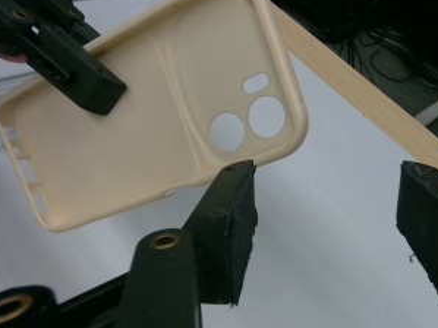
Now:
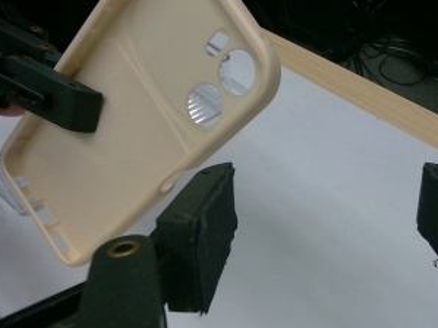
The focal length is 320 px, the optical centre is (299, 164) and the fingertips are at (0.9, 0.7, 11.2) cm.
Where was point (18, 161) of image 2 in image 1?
[11, 112]
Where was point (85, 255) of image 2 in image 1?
[66, 224]
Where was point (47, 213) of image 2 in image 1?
[31, 170]
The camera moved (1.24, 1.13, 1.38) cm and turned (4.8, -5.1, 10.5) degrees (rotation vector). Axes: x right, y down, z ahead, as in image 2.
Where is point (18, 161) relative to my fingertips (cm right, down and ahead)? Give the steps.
In image 1: (11, 112)
Lens distortion: small
With the camera's turn undone = (11, 112) rotated by (-4.8, 5.1, -10.5) degrees = (58, 189)
Shift in x = 58 - 18 = 40 px
Pixels from centre = 58 - 299 = -241 px
Depth = (focal length × move right - pixels from centre × move ahead) / shift = (320 × 1.24 - (-241) × 1.38) / 40 = (396.8 - (-332.58)) / 40 = 729.38 / 40 = 18.2 cm
Right of the camera ≈ -16.2 cm
Down from the camera ≈ -0.2 cm
Offset = (right, down, depth) - fingertips = (-16.2, -0.2, 18.2) - (0.9, 0.7, 11.2) = (-17.1, -0.9, 7.0) cm
Between the fingers? no
